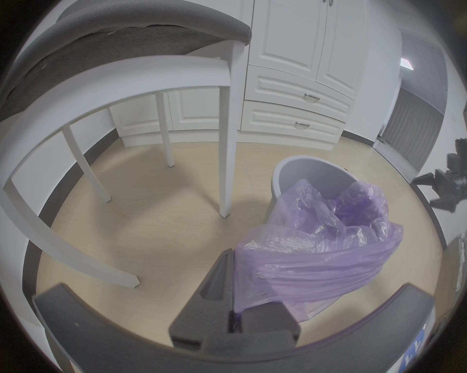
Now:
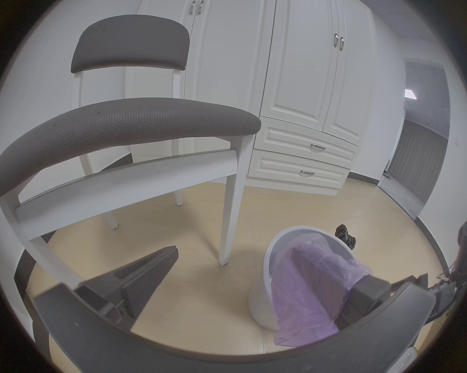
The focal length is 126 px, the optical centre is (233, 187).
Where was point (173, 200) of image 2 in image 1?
[165, 162]
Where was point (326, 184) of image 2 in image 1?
[322, 138]
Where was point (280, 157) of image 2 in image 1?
[273, 108]
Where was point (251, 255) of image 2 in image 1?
[253, 204]
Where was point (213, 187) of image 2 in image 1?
[206, 145]
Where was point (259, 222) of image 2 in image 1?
[257, 173]
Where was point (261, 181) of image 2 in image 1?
[255, 135]
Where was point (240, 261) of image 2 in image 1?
[243, 211]
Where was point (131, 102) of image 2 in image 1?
moved
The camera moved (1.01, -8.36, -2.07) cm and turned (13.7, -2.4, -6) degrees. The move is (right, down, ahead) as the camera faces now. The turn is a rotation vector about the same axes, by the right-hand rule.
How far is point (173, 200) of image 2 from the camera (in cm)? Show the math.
Same point in image 1: (165, 162)
Lens distortion: too large to triangulate
Depth ≈ 64.4 cm
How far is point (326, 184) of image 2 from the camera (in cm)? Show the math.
Same point in image 1: (322, 138)
Lens distortion: too large to triangulate
Depth ≈ 82.7 cm
